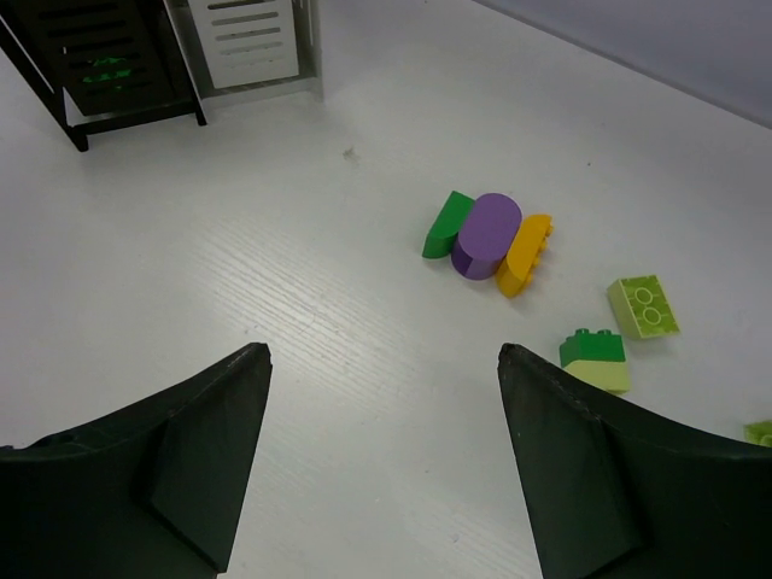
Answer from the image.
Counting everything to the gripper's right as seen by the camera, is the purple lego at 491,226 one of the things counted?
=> yes
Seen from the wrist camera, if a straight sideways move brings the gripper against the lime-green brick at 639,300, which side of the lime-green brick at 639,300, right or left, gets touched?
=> left
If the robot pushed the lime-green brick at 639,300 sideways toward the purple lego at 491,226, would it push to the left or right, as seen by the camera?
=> left
